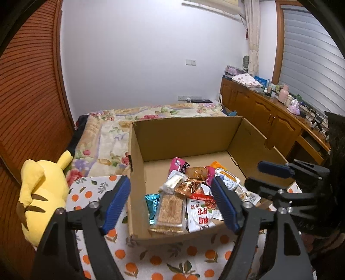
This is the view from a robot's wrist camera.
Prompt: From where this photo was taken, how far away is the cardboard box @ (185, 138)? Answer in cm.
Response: 33.6 centimetres.

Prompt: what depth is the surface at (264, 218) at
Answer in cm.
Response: 5.6 centimetres.

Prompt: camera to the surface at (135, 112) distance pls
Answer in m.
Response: 1.169 metres.

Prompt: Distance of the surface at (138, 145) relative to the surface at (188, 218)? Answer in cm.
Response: 20.2 centimetres.

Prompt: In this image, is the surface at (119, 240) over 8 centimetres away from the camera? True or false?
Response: True.

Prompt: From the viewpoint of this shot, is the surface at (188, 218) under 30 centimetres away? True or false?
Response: True.

